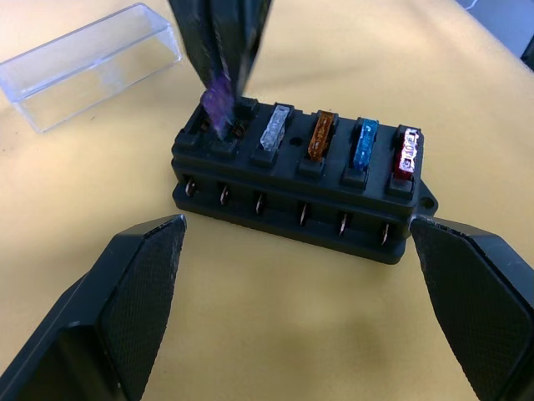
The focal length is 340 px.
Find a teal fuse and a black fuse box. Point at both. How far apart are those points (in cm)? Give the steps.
Teal fuse: at (370, 125), depth ≈ 12.9 cm
Black fuse box: at (325, 204), depth ≈ 12.2 cm
Gap in the image plane ≈ 3.6 cm
Depth gap = 12.9 - 12.2 = 0.7 cm
Total distance = sqrt(gap in the image plane^2 + depth gap^2) = sqrt(3.6^2 + 0.7^2) = 3.7 cm
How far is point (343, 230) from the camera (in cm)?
12.8
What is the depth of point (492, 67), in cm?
19.3
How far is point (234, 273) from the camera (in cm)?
12.9
